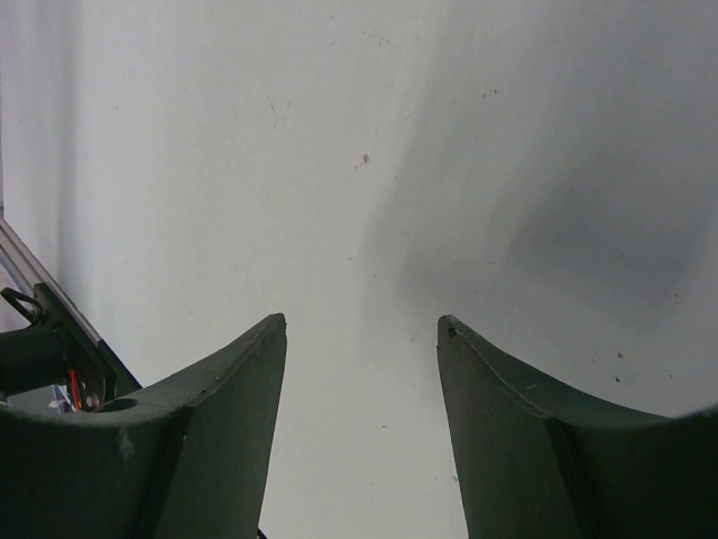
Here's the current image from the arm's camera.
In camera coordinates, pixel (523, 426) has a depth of 3 inches.
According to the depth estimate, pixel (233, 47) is 10 inches from the camera.
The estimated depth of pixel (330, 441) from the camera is 9 inches.
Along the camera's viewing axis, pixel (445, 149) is 7 inches out.
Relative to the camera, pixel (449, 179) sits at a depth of 7 inches.
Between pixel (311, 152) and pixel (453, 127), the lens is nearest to pixel (453, 127).
